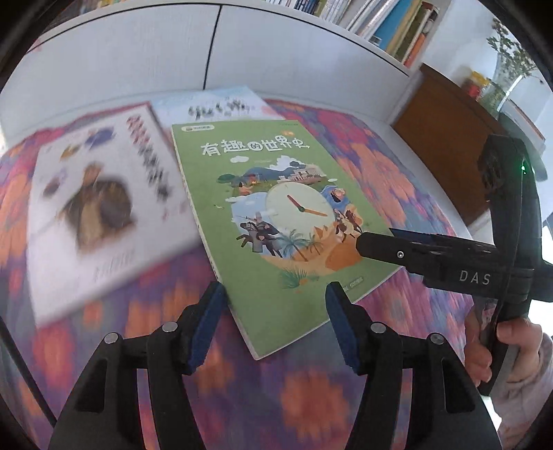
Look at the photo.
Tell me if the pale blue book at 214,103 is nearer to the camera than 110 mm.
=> No.
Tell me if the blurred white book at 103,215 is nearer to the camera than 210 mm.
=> Yes.
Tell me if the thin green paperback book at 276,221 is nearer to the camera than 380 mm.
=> Yes.
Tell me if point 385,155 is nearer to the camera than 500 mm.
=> Yes.
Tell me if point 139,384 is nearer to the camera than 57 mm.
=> No.
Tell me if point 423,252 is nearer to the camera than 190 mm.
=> Yes.
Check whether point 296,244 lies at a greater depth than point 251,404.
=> Yes.
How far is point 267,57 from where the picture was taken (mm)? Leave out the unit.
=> 292
